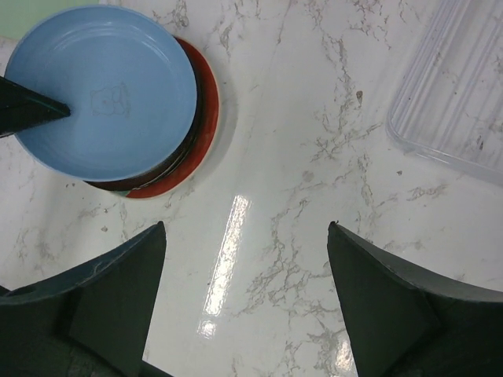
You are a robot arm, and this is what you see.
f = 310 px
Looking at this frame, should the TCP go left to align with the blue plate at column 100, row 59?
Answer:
Yep.
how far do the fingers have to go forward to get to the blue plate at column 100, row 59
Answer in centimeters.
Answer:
26.7 centimeters in the pointing direction.
